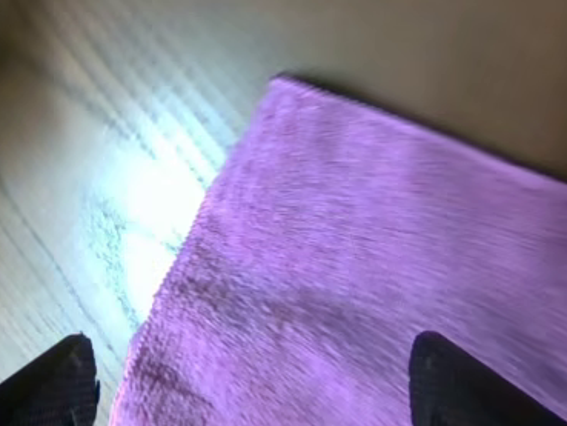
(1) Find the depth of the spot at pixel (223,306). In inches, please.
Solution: 8.2
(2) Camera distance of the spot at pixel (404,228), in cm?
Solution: 18.5
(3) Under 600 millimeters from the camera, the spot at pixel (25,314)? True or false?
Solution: True.
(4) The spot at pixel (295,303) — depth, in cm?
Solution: 20.2
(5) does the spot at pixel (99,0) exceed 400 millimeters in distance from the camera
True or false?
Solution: False.
